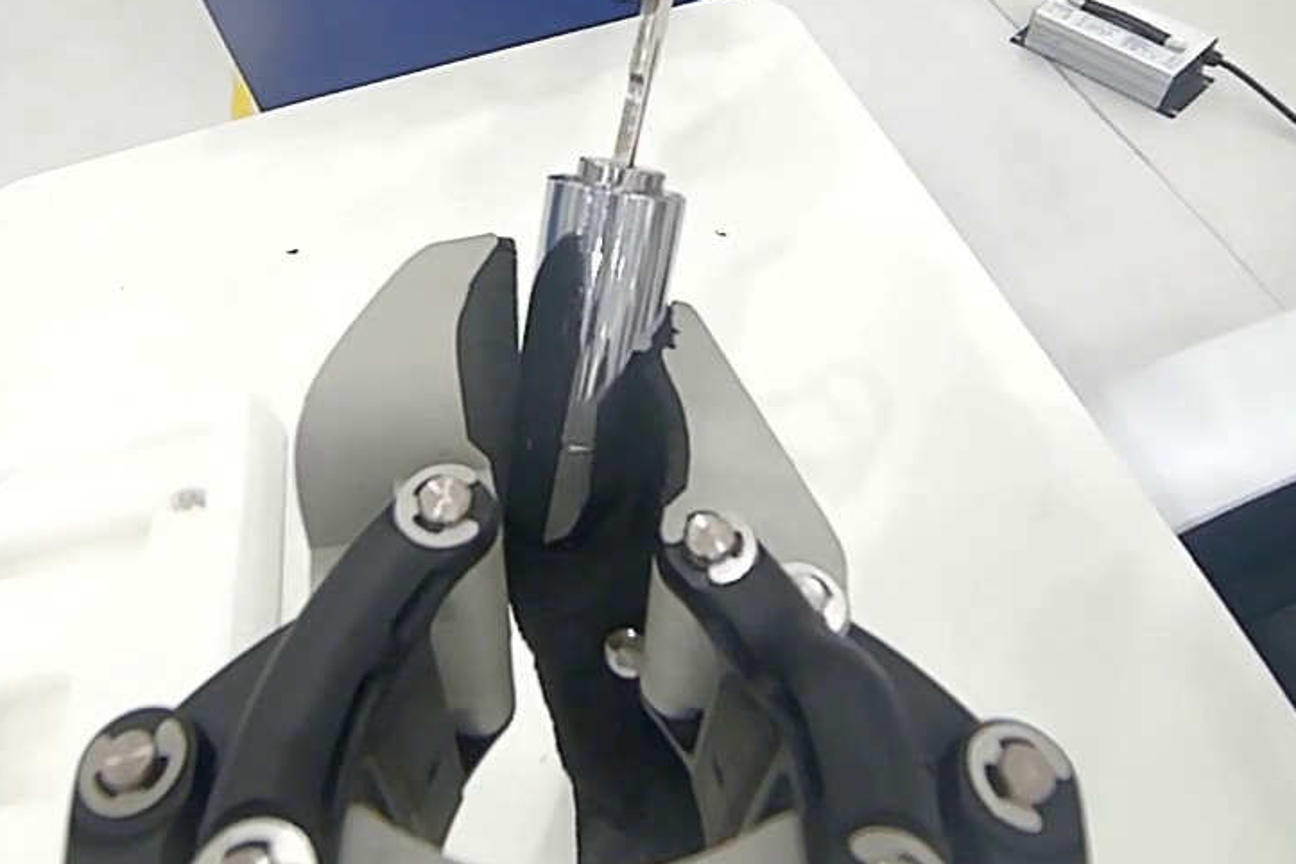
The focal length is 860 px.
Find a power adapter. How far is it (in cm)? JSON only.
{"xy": [1139, 52], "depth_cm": 130.6}
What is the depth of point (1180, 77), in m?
1.28
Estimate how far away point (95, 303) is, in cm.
51.3
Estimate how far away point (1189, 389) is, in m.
0.69
